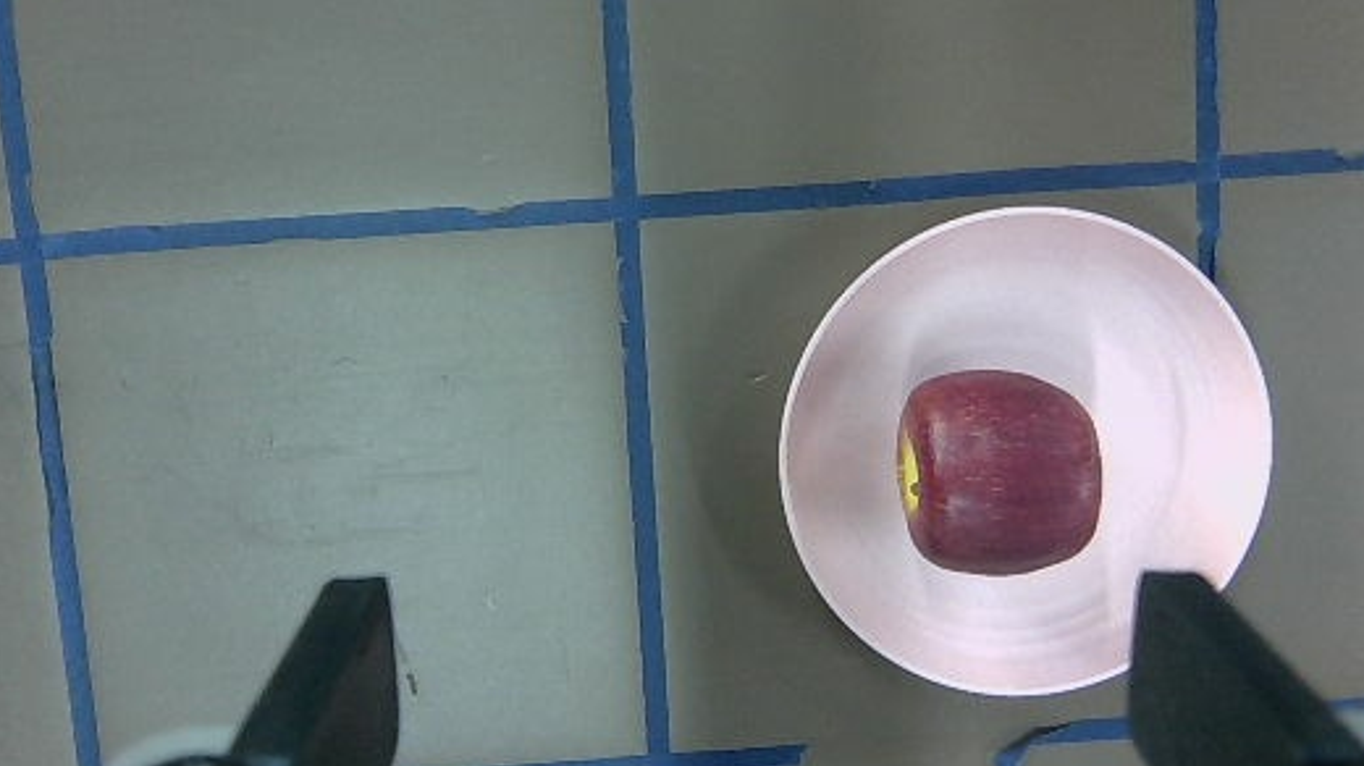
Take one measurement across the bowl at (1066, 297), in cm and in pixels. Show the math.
Actual size: about 19.6 cm
Edges: (830, 605), (1216, 286)
Size in the image = sqrt((1216 - 830)^2 + (605 - 286)^2) = 501 px
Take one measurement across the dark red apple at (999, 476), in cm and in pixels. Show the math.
Actual size: about 7.3 cm
Edges: (999, 371), (999, 573)
Size in the image = 573 - 371 = 202 px
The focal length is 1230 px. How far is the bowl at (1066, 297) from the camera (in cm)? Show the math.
Depth = focal length * actual size / size in the image = 1230 * 19.6 / 501 = 48.1 cm
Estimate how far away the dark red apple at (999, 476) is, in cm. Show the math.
Depth = focal length * actual size / size in the image = 1230 * 7.3 / 202 = 44.5 cm
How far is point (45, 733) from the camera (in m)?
0.51
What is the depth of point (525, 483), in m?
0.50
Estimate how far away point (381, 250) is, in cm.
49.1
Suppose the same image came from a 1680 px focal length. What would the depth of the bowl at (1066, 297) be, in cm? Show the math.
Depth = focal length * actual size / size in the image = 1680 * 19.6 / 501 = 65.7 cm
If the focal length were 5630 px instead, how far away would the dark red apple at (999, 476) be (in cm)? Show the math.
Depth = focal length * actual size / size in the image = 5630 * 7.3 / 202 = 203.5 cm
